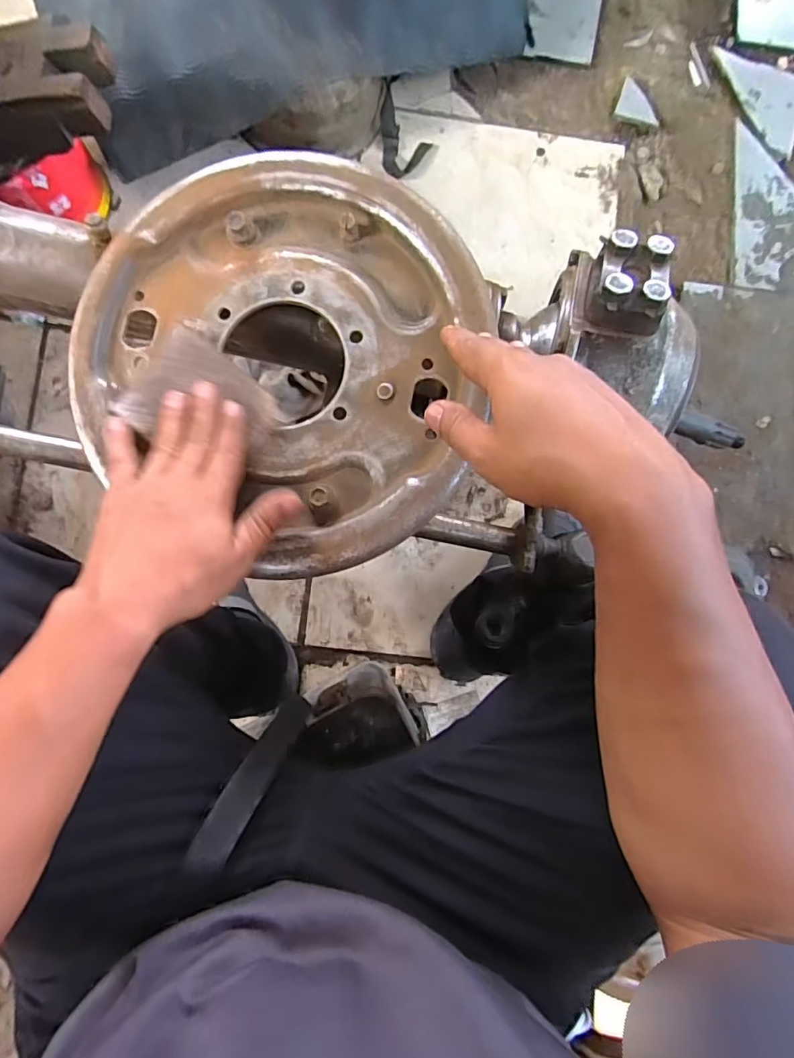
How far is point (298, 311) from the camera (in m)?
0.351
